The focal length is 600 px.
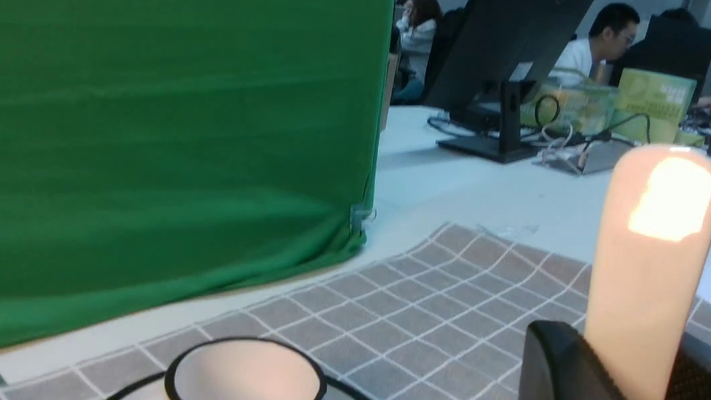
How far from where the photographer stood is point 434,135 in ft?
4.736

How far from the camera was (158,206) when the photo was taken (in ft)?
1.598

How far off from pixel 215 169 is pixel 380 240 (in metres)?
0.267

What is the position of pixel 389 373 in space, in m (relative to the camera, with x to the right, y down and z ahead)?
(0.026, 0.133, 0.460)

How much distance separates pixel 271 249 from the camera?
1.941 feet

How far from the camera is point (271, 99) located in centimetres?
54.0

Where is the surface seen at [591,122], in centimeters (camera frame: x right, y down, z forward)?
(70.1, -23.1, 179.1)

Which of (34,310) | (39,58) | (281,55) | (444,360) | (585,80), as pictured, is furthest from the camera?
(585,80)

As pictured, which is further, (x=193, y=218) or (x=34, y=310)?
(x=193, y=218)

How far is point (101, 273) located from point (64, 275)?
0.092ft

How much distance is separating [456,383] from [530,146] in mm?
1038

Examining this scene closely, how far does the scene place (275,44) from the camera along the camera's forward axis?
0.525 meters

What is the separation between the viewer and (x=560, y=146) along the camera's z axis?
54.68 inches

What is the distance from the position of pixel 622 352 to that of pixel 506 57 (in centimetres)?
130.2

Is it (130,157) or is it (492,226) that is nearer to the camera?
(130,157)

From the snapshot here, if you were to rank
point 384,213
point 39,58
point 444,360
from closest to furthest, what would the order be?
point 39,58
point 444,360
point 384,213

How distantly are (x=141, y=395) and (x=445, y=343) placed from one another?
259mm

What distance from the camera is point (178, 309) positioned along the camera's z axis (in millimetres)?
503

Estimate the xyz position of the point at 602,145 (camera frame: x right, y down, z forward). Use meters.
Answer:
(0.553, -0.123, 1.351)

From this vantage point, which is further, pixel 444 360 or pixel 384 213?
pixel 384 213

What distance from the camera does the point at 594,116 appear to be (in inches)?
69.80

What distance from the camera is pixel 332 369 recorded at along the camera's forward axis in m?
0.451

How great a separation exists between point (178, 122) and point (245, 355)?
0.758 ft
